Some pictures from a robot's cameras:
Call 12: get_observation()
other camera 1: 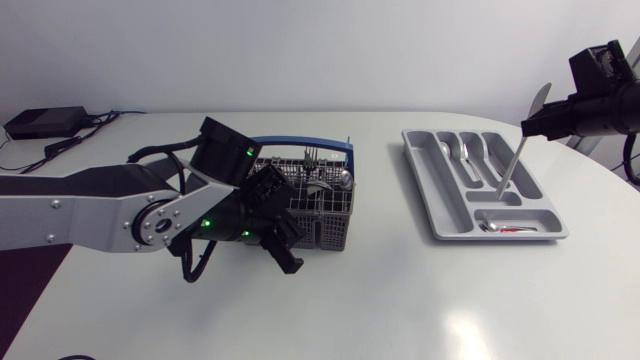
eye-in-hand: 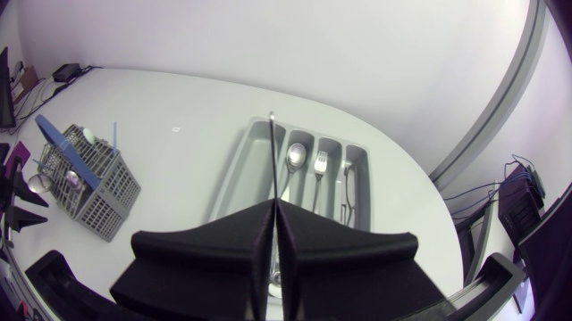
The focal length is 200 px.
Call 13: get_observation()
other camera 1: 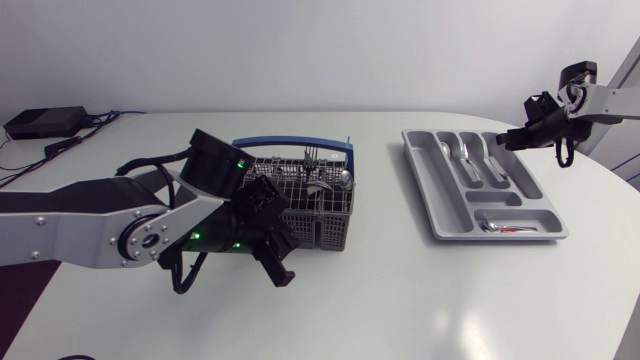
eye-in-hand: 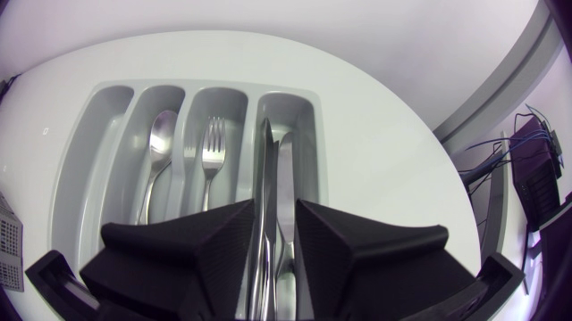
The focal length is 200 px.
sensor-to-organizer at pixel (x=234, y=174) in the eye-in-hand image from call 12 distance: 14.8 in
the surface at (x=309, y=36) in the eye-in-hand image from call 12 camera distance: 20.2 in
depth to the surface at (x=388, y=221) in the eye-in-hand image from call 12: 15.4 in
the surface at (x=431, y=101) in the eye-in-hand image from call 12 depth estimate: 21.5 in
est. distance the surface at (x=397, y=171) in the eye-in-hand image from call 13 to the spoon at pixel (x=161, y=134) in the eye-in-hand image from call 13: 11.9 in
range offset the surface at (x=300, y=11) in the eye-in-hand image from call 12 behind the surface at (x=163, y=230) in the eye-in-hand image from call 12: 6.0 in
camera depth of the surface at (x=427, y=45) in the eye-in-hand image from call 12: 16.5 in
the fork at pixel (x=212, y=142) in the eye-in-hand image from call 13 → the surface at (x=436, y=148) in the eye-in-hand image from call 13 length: 14.3 in
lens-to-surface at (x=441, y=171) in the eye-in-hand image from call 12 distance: 18.8 in
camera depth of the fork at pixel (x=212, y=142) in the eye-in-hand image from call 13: 8.3 in
